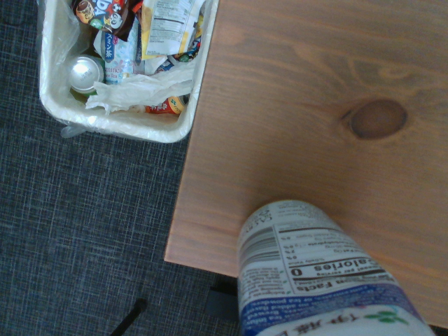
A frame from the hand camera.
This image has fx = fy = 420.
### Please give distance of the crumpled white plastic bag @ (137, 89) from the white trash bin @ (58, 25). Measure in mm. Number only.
134

